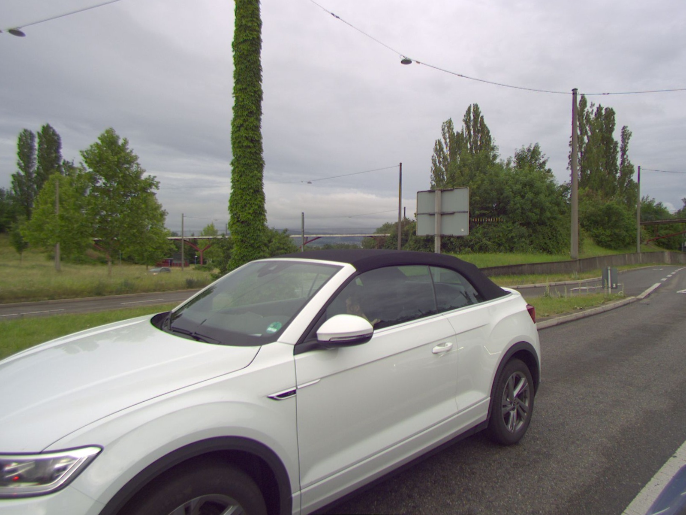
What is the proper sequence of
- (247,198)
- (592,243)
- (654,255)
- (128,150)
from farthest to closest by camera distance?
(654,255)
(592,243)
(128,150)
(247,198)

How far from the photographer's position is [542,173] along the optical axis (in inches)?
1309

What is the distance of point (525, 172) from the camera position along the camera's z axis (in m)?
32.9

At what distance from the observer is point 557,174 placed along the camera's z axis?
33331 millimetres

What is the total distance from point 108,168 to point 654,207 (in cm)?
8470

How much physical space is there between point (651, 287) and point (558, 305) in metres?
11.6

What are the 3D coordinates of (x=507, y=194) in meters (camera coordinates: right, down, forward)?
(12.65, -4.64, 32.19)

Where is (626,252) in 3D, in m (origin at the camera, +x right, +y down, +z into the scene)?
(29.43, -0.50, 43.13)

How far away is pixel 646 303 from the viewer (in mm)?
13135

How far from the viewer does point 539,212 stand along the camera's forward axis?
32.3 metres

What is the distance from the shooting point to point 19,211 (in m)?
81.3

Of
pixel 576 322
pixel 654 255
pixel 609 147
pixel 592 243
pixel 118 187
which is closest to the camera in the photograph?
pixel 576 322

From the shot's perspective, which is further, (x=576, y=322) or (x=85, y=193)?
(x=85, y=193)

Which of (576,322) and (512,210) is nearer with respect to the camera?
(576,322)

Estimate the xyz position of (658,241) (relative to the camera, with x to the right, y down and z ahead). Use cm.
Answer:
(5376, -255, 7056)

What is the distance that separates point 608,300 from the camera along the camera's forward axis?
12623 millimetres

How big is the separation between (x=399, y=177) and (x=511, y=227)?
1415cm

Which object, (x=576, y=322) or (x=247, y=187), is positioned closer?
(x=576, y=322)

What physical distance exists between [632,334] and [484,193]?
26.3 meters

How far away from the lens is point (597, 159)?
218ft

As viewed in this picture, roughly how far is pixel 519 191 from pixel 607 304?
22144mm

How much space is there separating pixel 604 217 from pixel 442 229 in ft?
131

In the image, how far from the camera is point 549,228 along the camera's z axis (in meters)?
32.3
